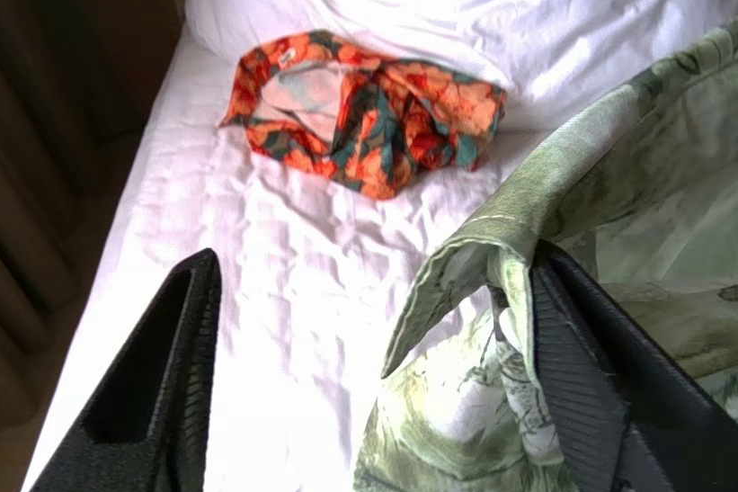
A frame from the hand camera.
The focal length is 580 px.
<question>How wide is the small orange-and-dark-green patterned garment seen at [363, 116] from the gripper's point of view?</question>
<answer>20.0 centimetres</answer>
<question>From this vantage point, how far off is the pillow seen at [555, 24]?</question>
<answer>79.7 centimetres</answer>
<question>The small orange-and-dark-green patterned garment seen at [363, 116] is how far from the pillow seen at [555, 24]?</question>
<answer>29.3 centimetres</answer>
